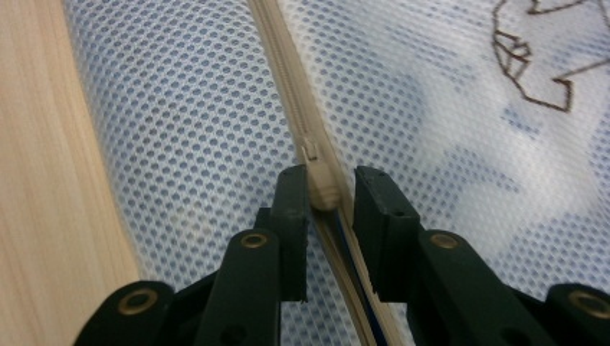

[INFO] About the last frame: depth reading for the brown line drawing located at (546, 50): 5.6 in.
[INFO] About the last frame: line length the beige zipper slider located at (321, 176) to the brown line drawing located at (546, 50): 5.0 in.
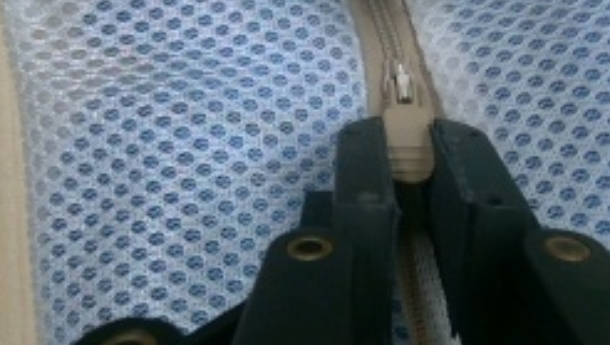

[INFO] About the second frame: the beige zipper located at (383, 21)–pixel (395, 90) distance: 0.6 in.
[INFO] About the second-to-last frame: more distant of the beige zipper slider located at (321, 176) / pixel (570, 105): Pixel (570, 105).
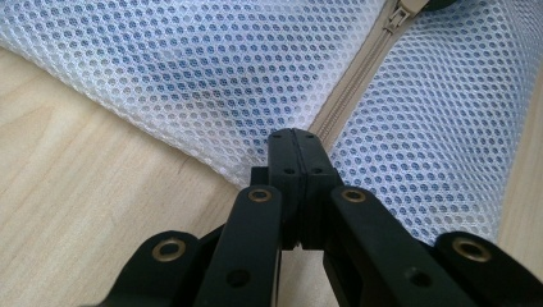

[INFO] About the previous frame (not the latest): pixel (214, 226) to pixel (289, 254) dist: 1.3 in.
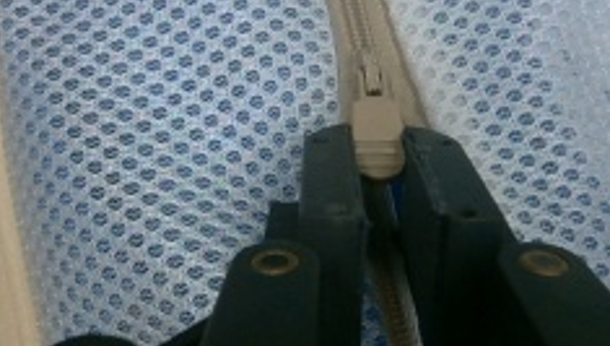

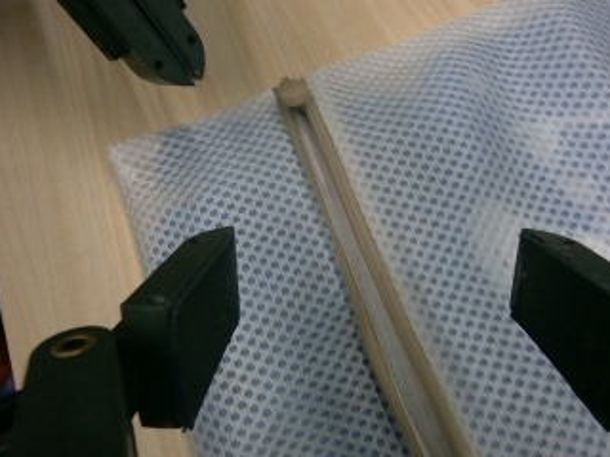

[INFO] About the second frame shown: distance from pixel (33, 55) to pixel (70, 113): 0.6 in.
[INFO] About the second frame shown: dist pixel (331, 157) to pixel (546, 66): 1.8 in.
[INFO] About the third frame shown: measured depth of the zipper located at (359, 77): 4.7 in.
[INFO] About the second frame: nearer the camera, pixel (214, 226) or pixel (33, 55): Pixel (214, 226).
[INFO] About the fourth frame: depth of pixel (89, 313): 3.9 in.
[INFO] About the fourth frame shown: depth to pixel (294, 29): 4.1 in.
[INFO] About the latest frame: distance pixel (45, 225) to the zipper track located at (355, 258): 5.0 in.
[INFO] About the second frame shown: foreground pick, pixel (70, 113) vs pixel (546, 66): Pixel (546, 66).
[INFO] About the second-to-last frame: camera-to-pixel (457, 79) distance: 4.1 in.
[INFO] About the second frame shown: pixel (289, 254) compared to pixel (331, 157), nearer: Pixel (289, 254).
